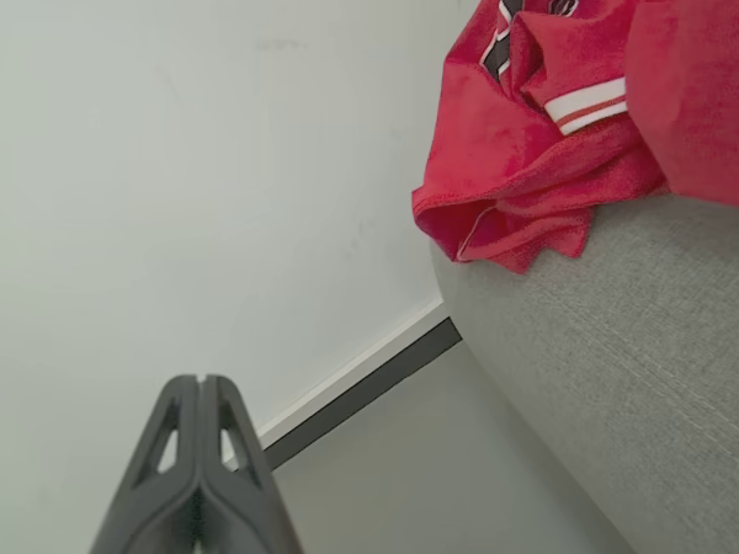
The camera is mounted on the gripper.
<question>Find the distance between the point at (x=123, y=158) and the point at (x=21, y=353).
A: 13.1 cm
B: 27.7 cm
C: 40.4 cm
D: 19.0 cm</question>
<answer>B</answer>
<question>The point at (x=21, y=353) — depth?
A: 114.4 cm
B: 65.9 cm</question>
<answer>B</answer>
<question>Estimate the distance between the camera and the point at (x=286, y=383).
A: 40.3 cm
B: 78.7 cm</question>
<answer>B</answer>
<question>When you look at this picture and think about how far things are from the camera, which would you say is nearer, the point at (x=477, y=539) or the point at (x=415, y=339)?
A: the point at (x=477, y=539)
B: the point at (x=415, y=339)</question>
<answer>A</answer>
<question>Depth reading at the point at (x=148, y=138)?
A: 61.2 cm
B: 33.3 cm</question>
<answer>A</answer>
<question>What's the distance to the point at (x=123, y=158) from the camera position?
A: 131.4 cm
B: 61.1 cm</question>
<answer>B</answer>
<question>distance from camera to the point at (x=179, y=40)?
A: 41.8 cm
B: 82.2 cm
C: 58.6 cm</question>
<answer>C</answer>
